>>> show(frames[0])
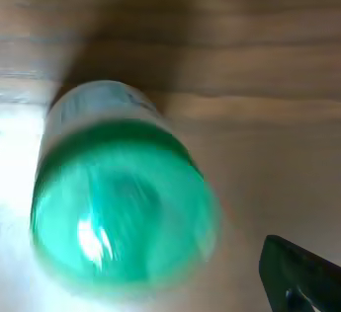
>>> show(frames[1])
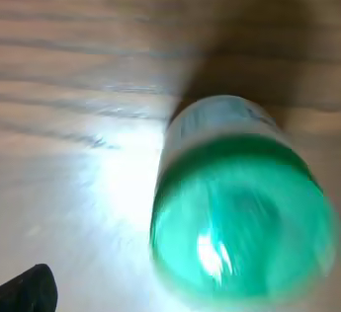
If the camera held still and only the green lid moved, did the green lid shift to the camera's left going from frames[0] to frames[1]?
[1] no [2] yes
[1] no
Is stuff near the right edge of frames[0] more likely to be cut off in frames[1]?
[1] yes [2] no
[1] yes
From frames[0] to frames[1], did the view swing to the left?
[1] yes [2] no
[1] yes
